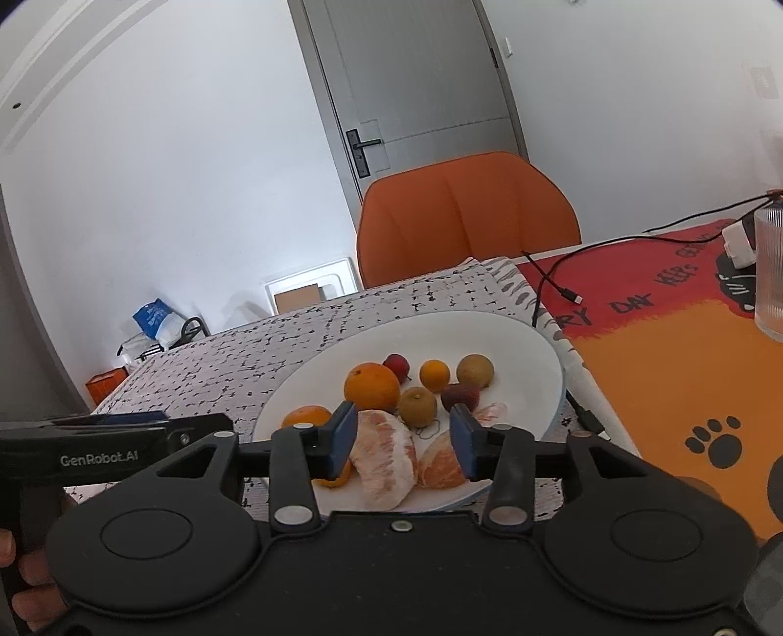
Is the width of the brown-green fruit located at (417, 407) too great for fingers that open to 50mm? Yes or no?
no

For the plate located at (528, 372), the stationary target, which direction must the small orange fruit located at (371, 385) be moved horizontally in the image?
right

So if the brown-green fruit located at (417, 407) were to go to where the plate located at (528, 372) is, what's that move in the camera's left/right, up/down and forward/back? Report lengths in mm.
right: 73 / up: 22 / back: 3

